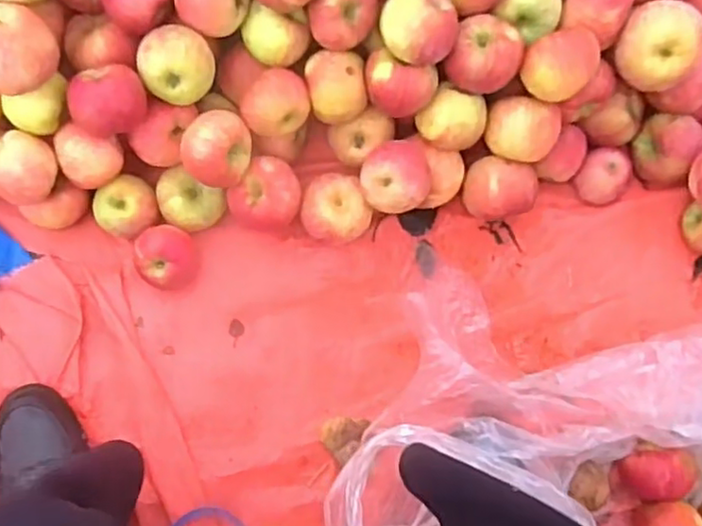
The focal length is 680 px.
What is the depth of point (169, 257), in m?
0.69
